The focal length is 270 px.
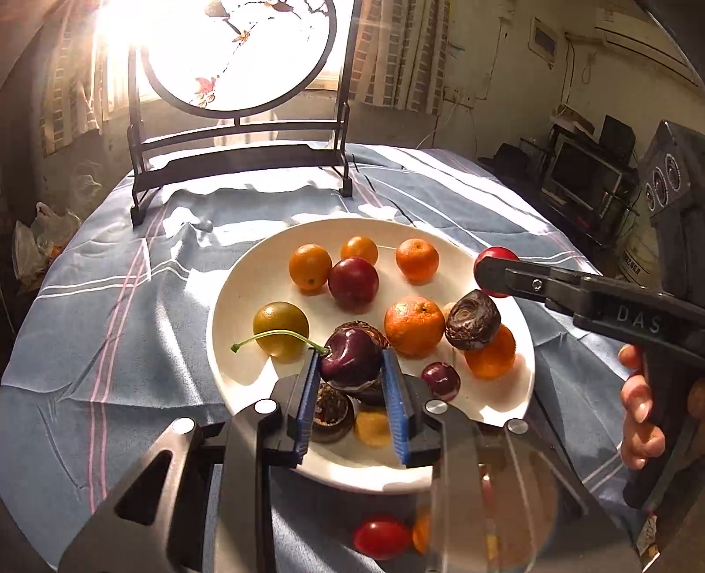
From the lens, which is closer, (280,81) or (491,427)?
(491,427)

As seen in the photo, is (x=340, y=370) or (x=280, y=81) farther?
(x=280, y=81)

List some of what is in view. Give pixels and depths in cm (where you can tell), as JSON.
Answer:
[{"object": "red tomato", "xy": [381, 538]}, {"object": "black stand", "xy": [238, 53]}, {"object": "white plate", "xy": [247, 282], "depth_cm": 21.3}, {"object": "dark red cherry", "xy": [350, 358], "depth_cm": 11.2}, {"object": "blue striped tablecloth", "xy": [110, 309]}]

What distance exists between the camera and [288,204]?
377 millimetres

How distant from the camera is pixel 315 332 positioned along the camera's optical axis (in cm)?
20.9

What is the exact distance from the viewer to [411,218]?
0.380 m

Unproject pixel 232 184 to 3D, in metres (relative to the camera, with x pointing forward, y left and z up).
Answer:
(0.400, 0.197, 0.176)

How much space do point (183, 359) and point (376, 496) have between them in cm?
15.7

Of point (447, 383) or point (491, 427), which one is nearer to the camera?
point (491, 427)

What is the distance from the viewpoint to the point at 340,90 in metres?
0.354

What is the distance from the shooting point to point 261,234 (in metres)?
0.313

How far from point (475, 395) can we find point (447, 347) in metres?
0.048

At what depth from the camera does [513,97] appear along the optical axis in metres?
0.999

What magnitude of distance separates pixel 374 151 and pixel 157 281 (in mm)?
588

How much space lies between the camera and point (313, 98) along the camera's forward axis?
886 millimetres

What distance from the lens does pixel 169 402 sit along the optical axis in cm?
14.8

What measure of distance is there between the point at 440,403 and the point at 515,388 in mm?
133

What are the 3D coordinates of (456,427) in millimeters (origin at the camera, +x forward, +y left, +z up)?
(68, -31, -40)
